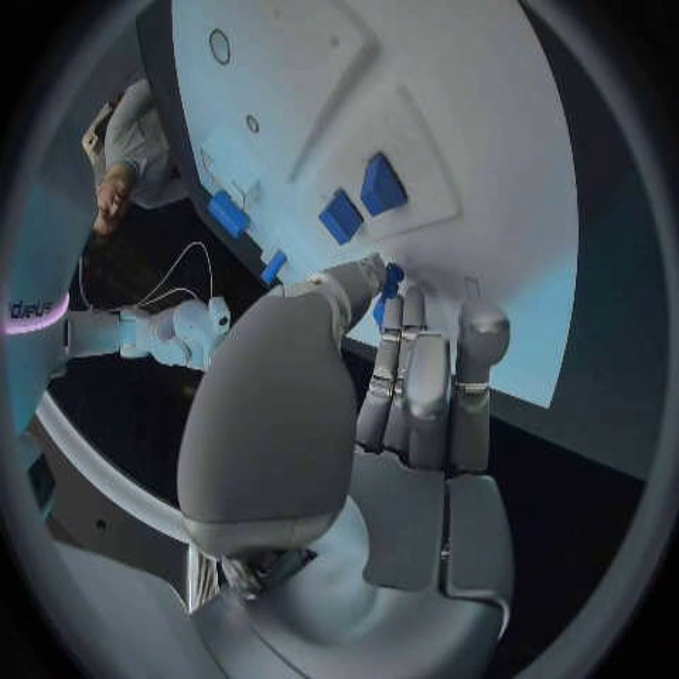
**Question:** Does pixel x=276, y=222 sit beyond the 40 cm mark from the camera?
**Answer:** No

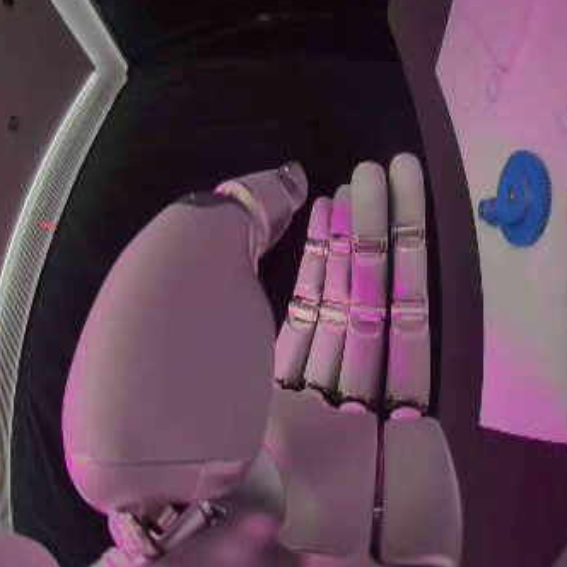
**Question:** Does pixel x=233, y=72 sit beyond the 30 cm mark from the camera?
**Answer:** Yes

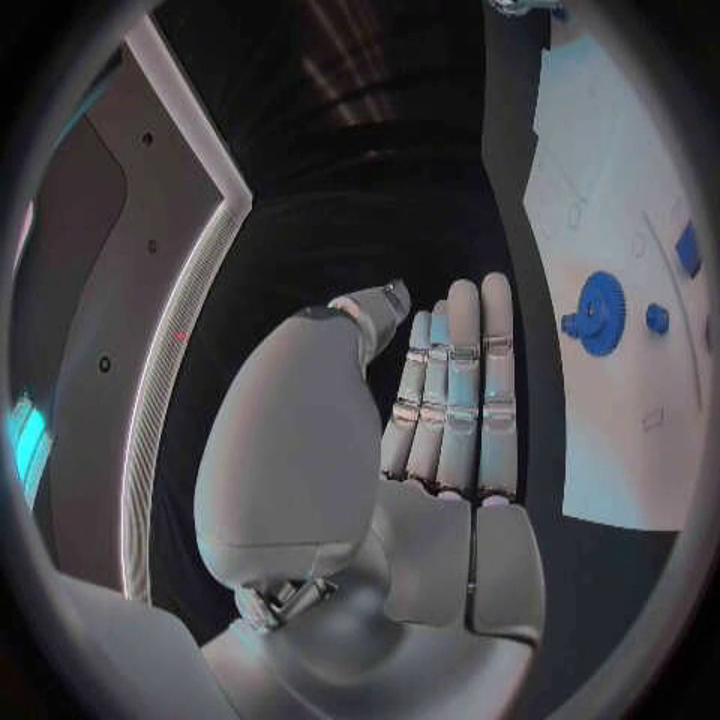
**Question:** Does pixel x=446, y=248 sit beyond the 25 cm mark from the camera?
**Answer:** Yes

